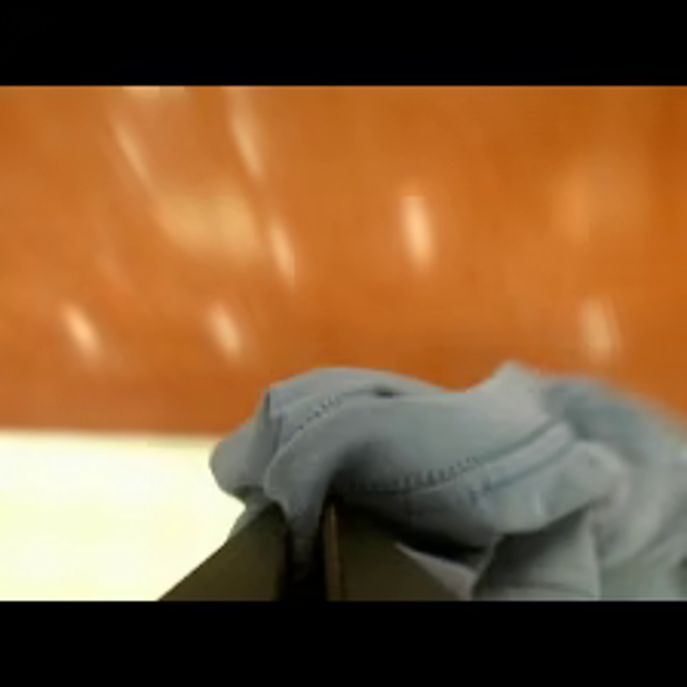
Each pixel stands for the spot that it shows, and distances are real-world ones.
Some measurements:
The vector from the spot at (90, 513) to the spot at (136, 581) has a length of 0.083m.
In this image, the depth of the spot at (136, 581) is roughly 0.616m.
Measured from the camera, the spot at (90, 513) is 0.656m away.
The spot at (161, 575) lies at roughly 0.615m from the camera.
In the real scene, the spot at (69, 464) and the spot at (38, 464) are separated by 0.032m, point to point.
